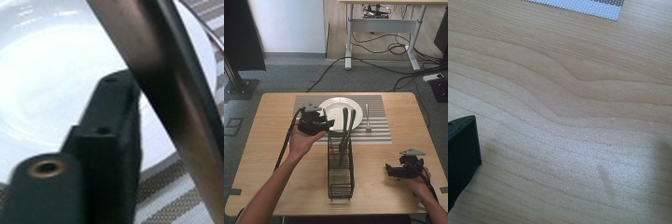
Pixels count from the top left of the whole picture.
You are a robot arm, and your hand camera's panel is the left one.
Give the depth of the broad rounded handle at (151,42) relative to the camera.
roughly 7.4 centimetres
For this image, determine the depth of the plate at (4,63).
roughly 32.6 centimetres
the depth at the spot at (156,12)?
roughly 7.1 centimetres
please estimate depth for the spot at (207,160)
roughly 8.6 centimetres
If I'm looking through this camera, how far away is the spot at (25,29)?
roughly 34.2 centimetres
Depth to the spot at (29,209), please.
roughly 6.6 centimetres
